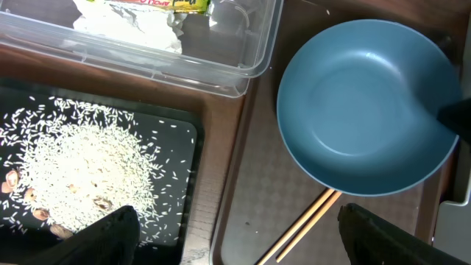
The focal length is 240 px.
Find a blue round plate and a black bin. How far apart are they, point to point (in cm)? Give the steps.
Blue round plate: at (368, 104), depth ≈ 32.3 cm
Black bin: at (185, 125), depth ≈ 30.7 cm
Gap in the image plane ≈ 24.7 cm
Depth gap = 32.3 - 30.7 = 1.6 cm
Total distance = √(gap in the image plane² + depth gap²) = √(24.7² + 1.6²) = 24.8 cm
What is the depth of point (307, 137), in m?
0.316
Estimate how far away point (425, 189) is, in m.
0.346
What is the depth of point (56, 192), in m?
0.285
